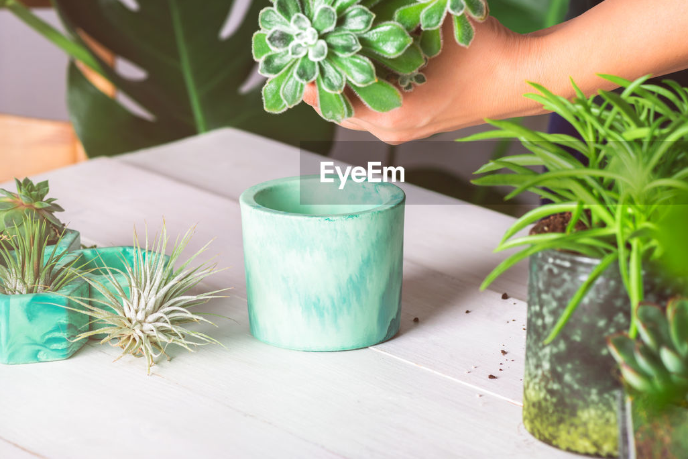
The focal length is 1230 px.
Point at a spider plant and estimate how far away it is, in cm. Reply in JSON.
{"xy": [621, 173], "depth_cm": 64.8}
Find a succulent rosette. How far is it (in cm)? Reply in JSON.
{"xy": [361, 24], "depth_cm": 67.8}
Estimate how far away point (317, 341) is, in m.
0.782
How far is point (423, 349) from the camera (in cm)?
79.9
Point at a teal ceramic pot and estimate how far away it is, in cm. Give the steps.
Location: (323, 262)
Edge pixels: (309, 176), (335, 350)
Size in the image = √((335 − 309)² + (350 − 176)²) = 176 px
Physical size ≈ 11.0 cm
Depth = focal length × physical size ÷ size in the image = 1230 × 11.0 ÷ 176 = 76.9 cm
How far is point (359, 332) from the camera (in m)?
0.787
